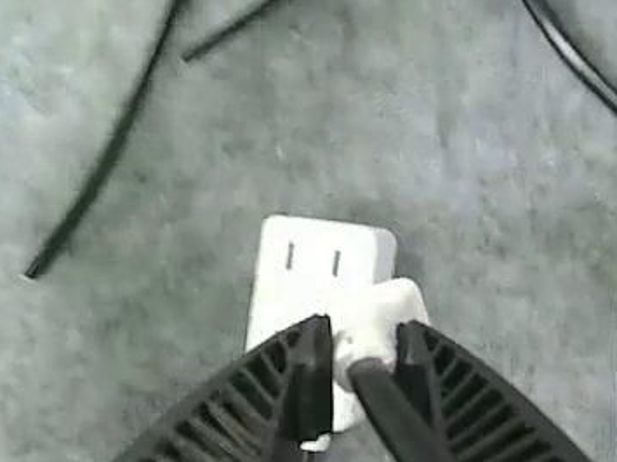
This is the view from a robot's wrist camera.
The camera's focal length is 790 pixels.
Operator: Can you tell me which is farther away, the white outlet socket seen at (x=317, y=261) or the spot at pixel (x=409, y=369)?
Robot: Farther: the white outlet socket seen at (x=317, y=261)
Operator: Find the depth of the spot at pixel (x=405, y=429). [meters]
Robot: The depth is 0.103m.
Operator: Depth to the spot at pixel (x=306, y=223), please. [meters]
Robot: Depth: 0.207m.
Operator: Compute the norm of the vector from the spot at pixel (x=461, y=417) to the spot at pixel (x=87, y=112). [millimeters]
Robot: They're about 197mm apart.
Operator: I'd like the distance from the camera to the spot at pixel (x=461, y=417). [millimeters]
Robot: The spot at pixel (x=461, y=417) sits about 105mm away.
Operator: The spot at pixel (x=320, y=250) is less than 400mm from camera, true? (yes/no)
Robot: Yes
